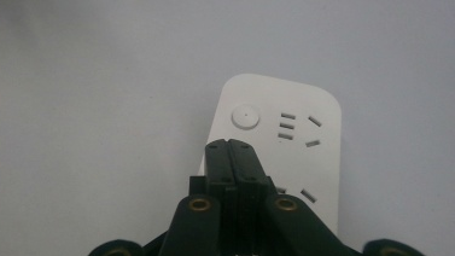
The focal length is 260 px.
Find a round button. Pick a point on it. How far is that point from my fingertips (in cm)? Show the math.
Where the fingertips would meet: at (219, 160), depth ≈ 11.2 cm
Round button: at (245, 117), depth ≈ 13.9 cm
Ahead = object depth - fingertip depth = 13.9 - 11.2 = 2.7 cm
Right of the fingertips ≈ 1.6 cm
Down from the fingertips ≈ -2.1 cm
Total distance = sqrt(ahead^2 + right^2 + down^2) = sqrt(2.7^2 + 1.6^2 + (-2.1)^2) = 3.8 cm
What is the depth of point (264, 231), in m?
0.070
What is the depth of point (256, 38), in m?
0.213
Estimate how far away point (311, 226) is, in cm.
6.1
